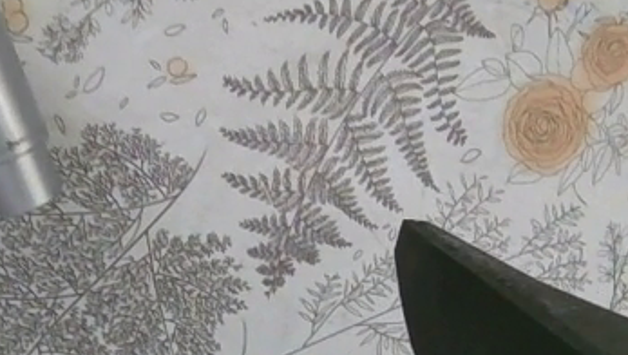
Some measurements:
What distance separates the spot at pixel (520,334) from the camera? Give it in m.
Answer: Around 0.103 m.
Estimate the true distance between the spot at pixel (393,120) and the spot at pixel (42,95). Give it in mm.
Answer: Estimated: 141 mm.
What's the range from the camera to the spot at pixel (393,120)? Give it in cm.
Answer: Its depth is about 32.7 cm.
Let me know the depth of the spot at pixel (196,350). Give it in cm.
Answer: It's roughly 31.5 cm from the lens.
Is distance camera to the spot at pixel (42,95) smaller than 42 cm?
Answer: yes
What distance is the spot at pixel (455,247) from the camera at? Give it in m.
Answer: It's about 0.131 m away.
